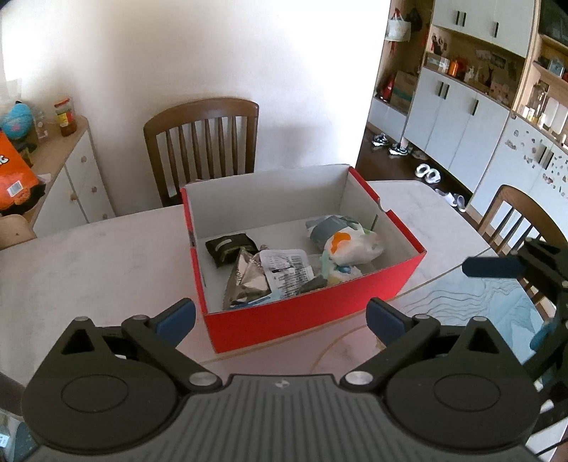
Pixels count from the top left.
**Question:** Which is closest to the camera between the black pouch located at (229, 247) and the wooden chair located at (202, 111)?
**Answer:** The black pouch

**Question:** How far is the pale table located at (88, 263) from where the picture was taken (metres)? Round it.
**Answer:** About 0.37 m

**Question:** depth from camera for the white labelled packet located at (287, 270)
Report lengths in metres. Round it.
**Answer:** About 0.35 m

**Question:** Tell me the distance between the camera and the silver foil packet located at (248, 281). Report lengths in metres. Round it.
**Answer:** About 0.34 m

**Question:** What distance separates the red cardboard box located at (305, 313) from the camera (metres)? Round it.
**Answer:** About 0.29 m

